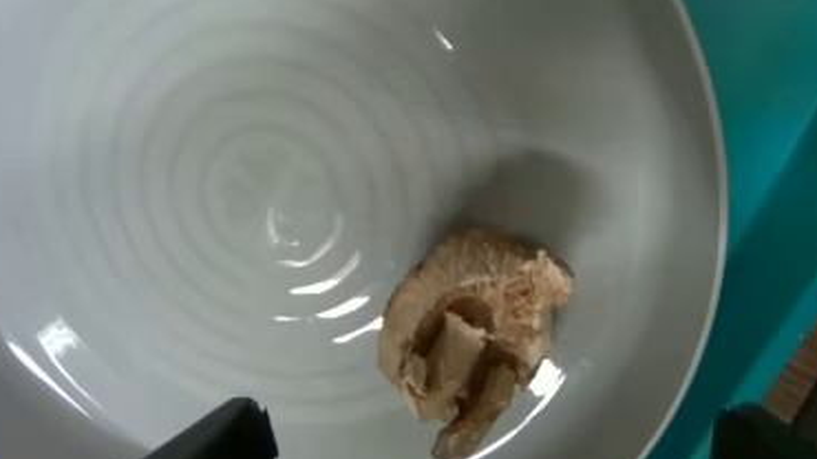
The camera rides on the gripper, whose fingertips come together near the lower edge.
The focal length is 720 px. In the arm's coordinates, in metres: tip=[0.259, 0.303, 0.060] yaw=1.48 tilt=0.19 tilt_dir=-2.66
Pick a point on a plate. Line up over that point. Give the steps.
Plate: pixel (239, 29)
Where the gripper would land: (515, 297)
Gap right in the image ≈ -0.059 m
Gap up in the image ≈ 0.049 m
Image right, in the arm's axes = (cos(yaw), sin(yaw)) = (cos(1.48), sin(1.48)) = (0.091, 0.996)
Image up, in the arm's axes = (-sin(yaw), cos(yaw)) = (-0.996, 0.091)
Move = gap right × image right + gap up × image up = -0.059 × (0.091, 0.996) + 0.049 × (-0.996, 0.091) = (-0.054, -0.054) m
Target = tip + move = (0.259, 0.303) + (-0.054, -0.054) = (0.205, 0.249) m
Distance to move = √((-0.054)² + (-0.054)²) = 0.076 m
Lined up before the move (within 0.02 m)? 0.076 ≥ 0.02, so no
